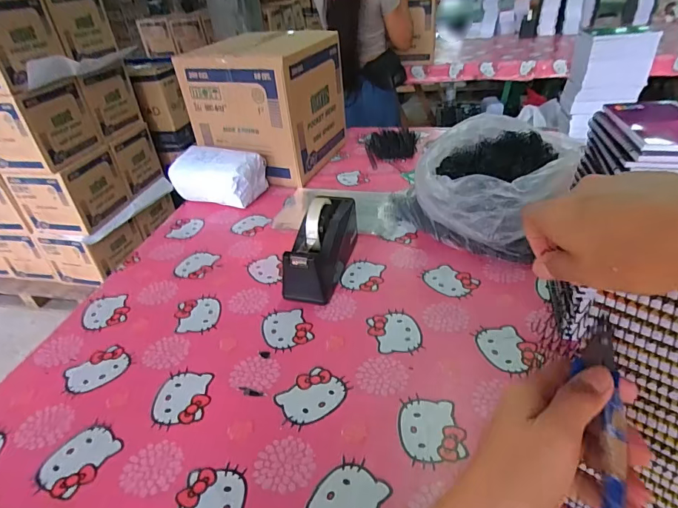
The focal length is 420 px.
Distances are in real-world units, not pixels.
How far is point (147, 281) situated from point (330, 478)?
0.51 metres

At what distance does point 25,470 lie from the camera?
493 millimetres

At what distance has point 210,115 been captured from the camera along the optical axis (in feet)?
3.40

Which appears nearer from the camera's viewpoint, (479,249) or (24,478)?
(24,478)

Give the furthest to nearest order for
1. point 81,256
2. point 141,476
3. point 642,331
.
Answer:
point 81,256 → point 141,476 → point 642,331

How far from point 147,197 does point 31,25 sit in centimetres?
87.5

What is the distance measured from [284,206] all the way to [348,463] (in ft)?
2.08

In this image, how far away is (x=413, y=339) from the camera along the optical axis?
59.8 cm

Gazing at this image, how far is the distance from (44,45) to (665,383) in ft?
7.48

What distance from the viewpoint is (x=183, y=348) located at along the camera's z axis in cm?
63.2

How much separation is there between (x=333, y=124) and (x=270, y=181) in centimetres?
25.5

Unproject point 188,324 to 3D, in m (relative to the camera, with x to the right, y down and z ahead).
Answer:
(-0.238, 0.112, 0.671)

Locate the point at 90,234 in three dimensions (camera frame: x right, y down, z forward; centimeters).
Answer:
(-117.1, -9.3, 201.4)

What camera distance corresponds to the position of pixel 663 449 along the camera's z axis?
0.30m

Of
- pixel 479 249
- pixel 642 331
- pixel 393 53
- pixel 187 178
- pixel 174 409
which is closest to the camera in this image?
pixel 642 331

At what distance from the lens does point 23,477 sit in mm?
487

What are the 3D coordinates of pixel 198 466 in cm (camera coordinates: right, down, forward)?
(-15.6, 23.8, 47.3)

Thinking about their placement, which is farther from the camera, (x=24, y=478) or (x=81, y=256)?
(x=81, y=256)

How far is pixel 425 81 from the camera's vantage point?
2.09m

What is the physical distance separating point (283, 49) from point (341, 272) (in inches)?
19.79

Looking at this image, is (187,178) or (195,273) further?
(187,178)

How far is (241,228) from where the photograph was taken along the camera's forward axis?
89.8 centimetres

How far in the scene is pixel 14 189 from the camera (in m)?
1.95
